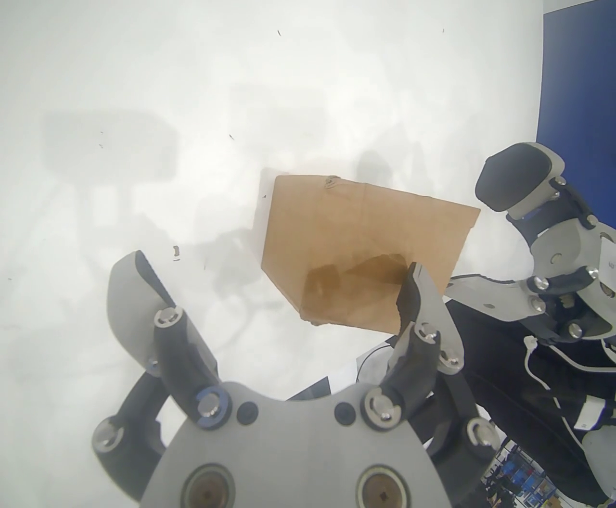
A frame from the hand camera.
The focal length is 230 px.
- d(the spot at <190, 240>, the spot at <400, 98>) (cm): 22
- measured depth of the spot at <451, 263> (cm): 13
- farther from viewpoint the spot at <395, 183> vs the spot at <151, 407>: spot at <395, 183>
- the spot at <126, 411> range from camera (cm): 7
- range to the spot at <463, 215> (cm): 12
